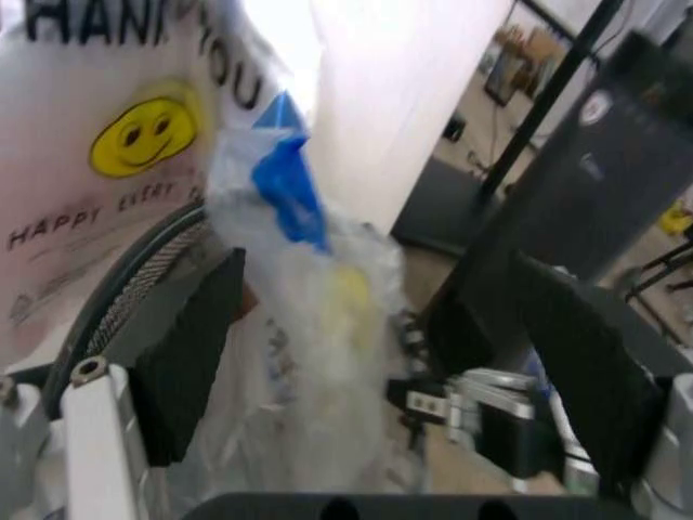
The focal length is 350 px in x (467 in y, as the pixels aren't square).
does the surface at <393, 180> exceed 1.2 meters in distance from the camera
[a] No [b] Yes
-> a
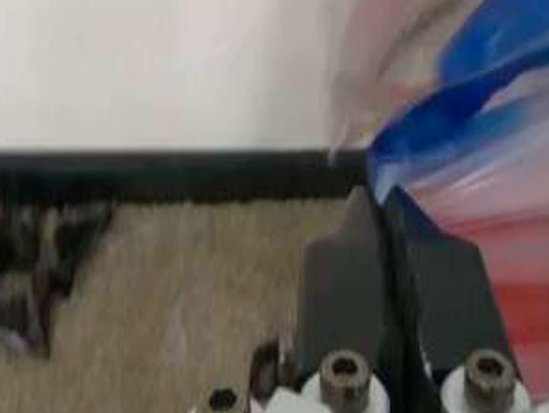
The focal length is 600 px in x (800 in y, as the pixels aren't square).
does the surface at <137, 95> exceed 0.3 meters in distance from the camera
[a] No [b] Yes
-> b
